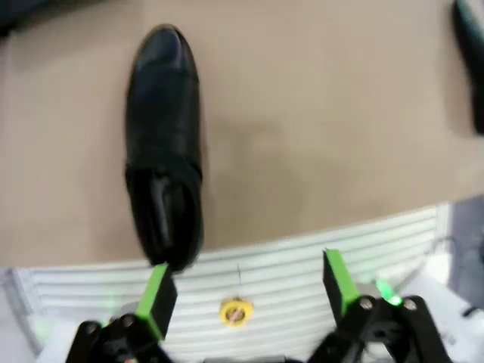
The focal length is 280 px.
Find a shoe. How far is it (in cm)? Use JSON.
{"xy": [163, 168], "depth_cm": 23.5}
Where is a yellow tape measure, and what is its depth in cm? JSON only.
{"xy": [236, 310], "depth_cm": 49.8}
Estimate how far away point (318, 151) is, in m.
0.35
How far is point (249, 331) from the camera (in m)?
0.53
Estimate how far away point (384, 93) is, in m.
0.34
